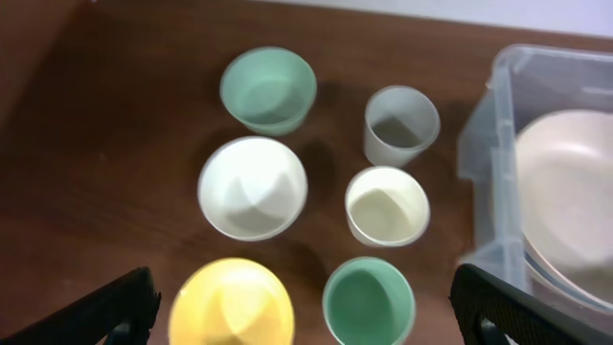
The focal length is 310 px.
* **the white bowl at (253, 187) depth value:** 39.7 cm
* **the yellow bowl at (232, 306) depth value:** 34.6 cm
* **the teal cup at (369, 301) depth value:** 33.3 cm
* **point (447, 274) depth value:** 35.3 cm
